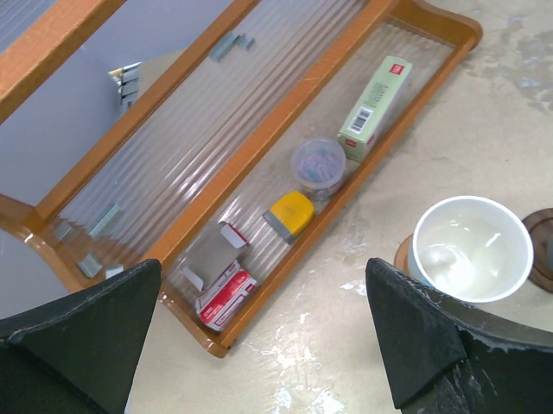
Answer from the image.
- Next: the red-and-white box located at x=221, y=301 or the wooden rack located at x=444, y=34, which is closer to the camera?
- the red-and-white box
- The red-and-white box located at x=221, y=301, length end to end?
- 69 mm
